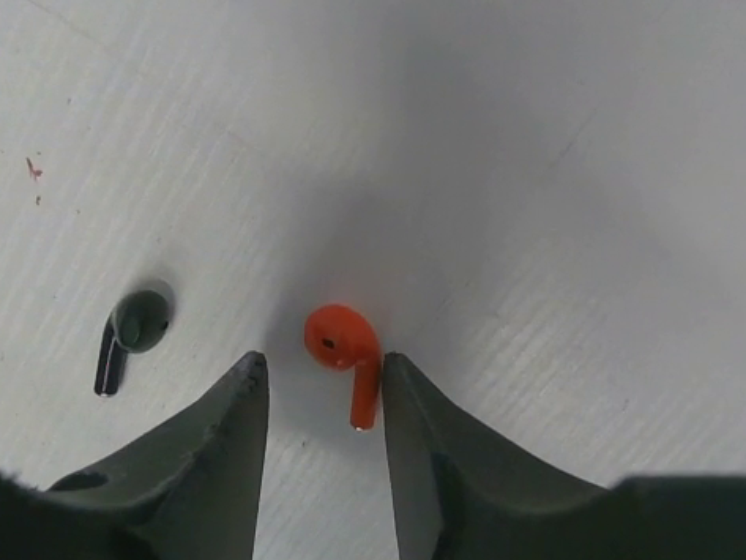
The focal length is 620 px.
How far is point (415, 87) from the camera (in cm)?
13.9
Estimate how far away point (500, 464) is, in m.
0.081
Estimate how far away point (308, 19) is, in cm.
13.8
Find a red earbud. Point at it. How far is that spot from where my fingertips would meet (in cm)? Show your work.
Where the fingertips would meet: pixel (326, 364), depth ≈ 14.9 cm
Red earbud: pixel (341, 341), depth ≈ 14.8 cm
Ahead = object depth - fingertip depth = 14.8 - 14.9 = -0.1 cm
Right of the fingertips ≈ 0.4 cm
Down from the fingertips ≈ -0.6 cm
Total distance = √(ahead² + right² + down²) = √((-0.1)² + 0.4² + (-0.6)²) = 0.7 cm
